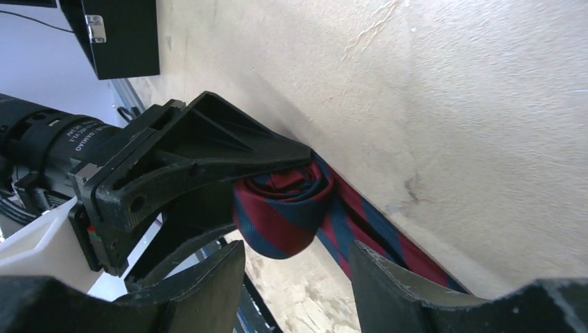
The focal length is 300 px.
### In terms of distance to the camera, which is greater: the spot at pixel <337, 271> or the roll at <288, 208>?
the spot at pixel <337, 271>

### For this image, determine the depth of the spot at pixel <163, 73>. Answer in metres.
0.413 m

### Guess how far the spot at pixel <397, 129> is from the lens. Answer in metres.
0.152 m

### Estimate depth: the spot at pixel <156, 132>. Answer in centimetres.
16.3 cm

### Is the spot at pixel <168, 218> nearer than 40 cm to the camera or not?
yes

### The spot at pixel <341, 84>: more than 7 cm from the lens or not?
yes

